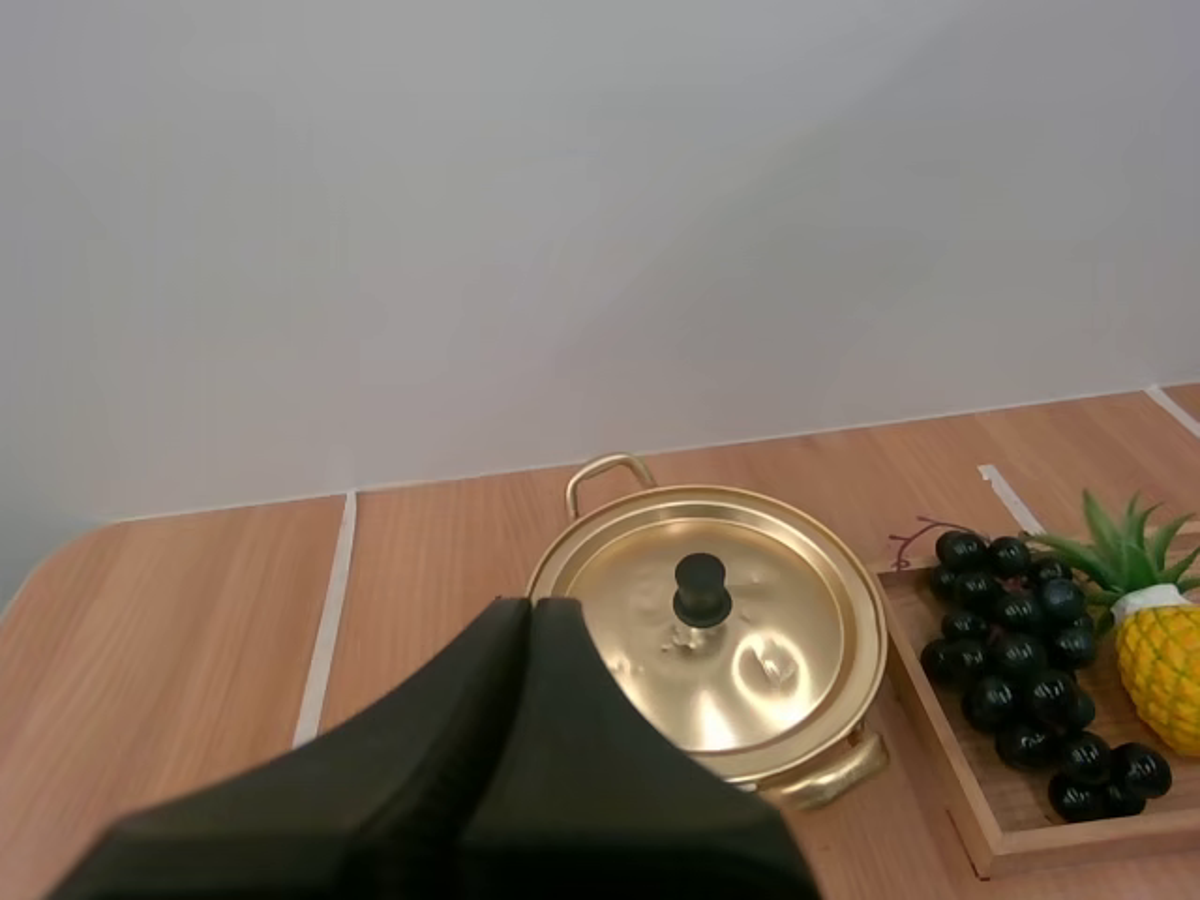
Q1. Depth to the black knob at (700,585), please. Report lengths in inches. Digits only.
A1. 13

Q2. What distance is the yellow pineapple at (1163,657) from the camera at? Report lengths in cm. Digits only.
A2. 33

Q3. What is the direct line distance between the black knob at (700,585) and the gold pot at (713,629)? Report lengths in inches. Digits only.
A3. 1

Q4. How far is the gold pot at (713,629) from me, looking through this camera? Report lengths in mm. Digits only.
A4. 333

